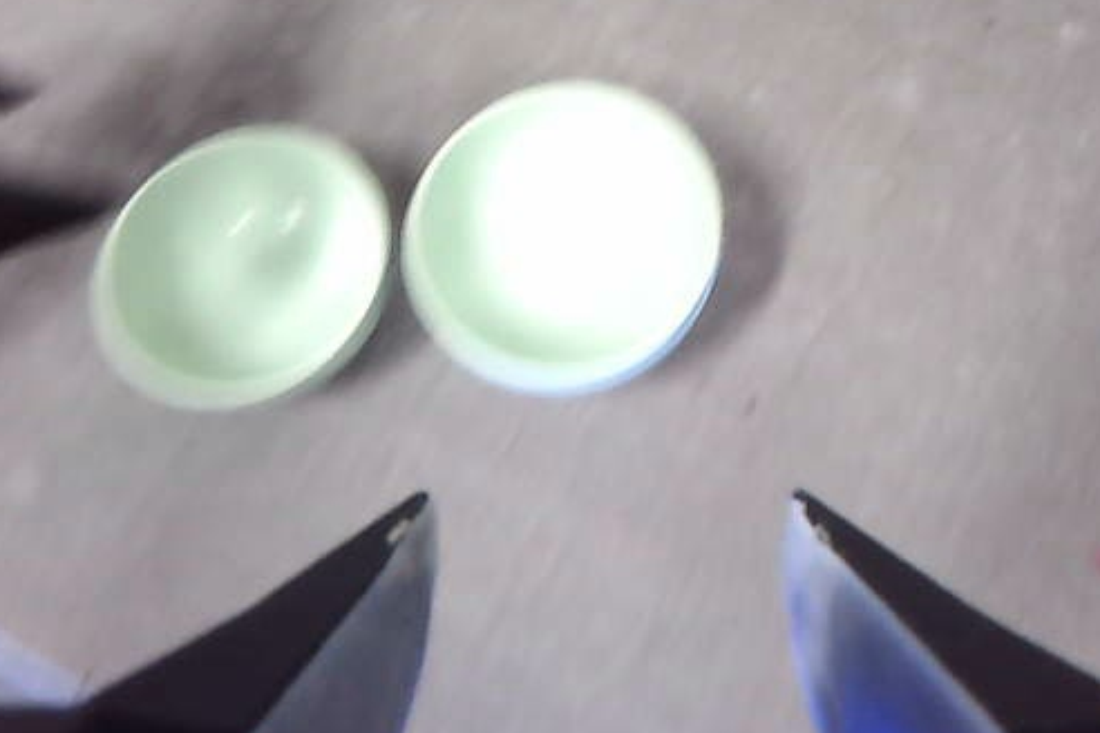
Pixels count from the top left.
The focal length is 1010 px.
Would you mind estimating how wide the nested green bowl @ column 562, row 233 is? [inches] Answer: 5.6 in
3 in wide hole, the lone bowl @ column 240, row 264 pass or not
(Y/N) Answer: N
